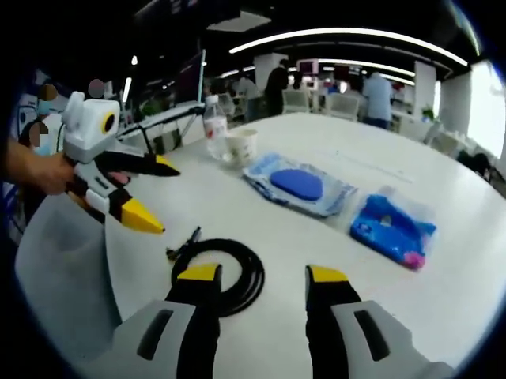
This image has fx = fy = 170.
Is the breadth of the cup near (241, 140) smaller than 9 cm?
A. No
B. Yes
B.

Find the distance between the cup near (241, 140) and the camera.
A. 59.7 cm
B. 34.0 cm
B.

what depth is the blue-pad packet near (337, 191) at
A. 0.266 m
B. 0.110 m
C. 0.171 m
A.

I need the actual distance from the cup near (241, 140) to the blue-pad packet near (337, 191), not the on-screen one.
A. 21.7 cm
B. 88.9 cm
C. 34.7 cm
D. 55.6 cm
A.

